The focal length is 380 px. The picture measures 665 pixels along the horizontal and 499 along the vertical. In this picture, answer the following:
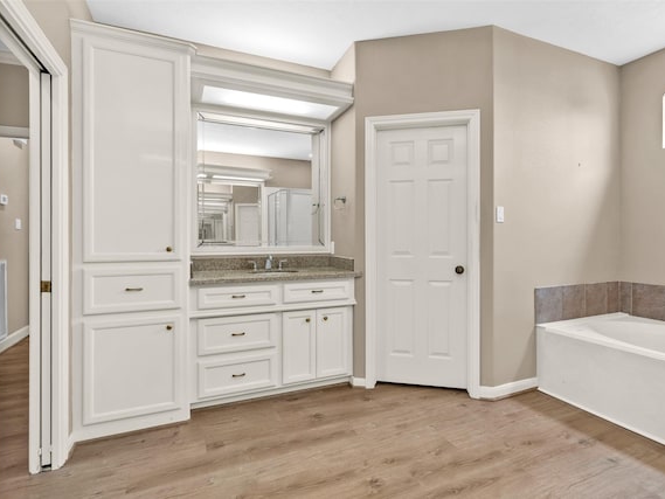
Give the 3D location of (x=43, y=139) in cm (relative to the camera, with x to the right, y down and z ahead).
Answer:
(-143, -54, 191)

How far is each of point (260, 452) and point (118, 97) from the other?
84.8 inches

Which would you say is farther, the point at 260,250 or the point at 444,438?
the point at 260,250

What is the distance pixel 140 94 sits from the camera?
2266 millimetres

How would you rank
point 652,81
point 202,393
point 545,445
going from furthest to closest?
point 652,81, point 202,393, point 545,445

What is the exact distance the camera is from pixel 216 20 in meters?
2.68

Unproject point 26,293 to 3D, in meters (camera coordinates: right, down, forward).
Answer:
(-3.13, 0.45, 3.96)

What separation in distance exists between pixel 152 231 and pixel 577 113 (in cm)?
329

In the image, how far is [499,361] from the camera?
2.69m

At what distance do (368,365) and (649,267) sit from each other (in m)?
2.44

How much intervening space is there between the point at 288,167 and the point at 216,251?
0.96 metres

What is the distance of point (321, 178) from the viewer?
337 centimetres

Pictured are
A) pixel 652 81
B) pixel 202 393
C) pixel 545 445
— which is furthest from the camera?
pixel 652 81

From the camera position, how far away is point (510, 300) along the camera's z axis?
2.72m

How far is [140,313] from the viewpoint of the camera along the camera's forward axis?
90.0 inches

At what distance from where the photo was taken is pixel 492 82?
2.62 metres

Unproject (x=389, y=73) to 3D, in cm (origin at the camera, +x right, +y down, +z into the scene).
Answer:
(44, -133, 283)

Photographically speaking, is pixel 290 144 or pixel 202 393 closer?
pixel 202 393

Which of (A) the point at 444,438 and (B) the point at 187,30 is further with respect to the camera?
(B) the point at 187,30

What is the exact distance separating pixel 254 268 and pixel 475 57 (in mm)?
2307

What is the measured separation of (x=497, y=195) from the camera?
2.65 m

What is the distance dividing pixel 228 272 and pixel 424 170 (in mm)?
1695

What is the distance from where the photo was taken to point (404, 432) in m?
2.21
